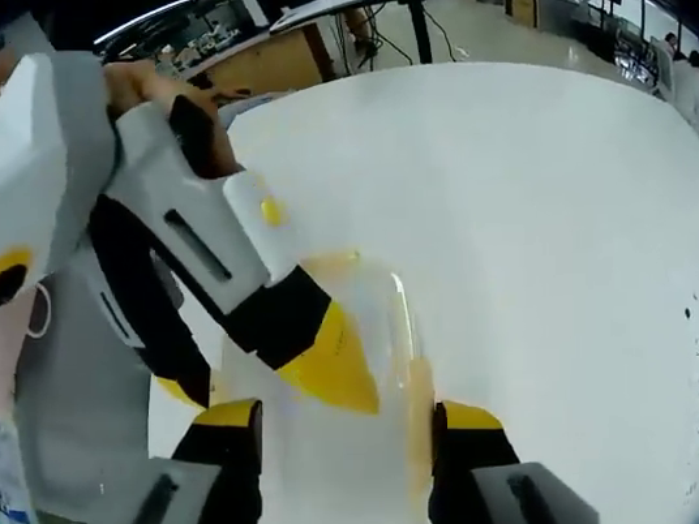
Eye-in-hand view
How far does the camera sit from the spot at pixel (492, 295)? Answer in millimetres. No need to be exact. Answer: Approximately 187 mm
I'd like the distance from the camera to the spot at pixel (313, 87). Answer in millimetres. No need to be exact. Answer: Approximately 442 mm
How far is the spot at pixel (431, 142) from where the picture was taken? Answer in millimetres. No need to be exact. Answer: Approximately 282 mm
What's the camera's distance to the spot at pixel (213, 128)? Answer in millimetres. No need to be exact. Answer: Approximately 69 mm
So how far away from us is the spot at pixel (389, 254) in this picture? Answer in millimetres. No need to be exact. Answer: Approximately 228 mm
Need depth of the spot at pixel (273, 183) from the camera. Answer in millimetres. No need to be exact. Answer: Approximately 318 mm
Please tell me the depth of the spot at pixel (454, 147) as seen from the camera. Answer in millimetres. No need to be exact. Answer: Approximately 270 mm
